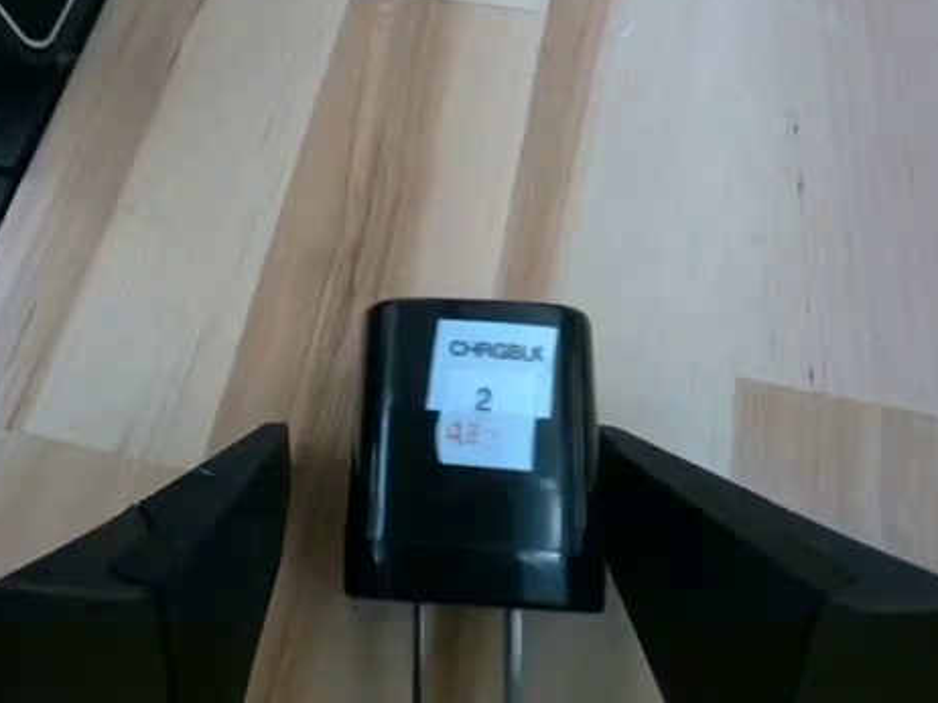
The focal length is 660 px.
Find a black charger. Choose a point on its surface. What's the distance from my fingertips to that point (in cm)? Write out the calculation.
Where the fingertips would meet: pixel (443, 452), depth ≈ 10.9 cm
Black charger: pixel (470, 519), depth ≈ 7.5 cm
Forward = object depth − fingertip depth = 7.5 − 10.9 = -3.4 cm
Right of the fingertips ≈ 0.0 cm
Down from the fingertips ≈ 0.2 cm
Total distance = √(forward² + right² + down²) = √((-3.4)² + 0.0² + 0.2²) = 3.4 cm
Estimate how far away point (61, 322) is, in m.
0.119
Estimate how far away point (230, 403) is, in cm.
11.3
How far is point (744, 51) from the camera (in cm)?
13.1
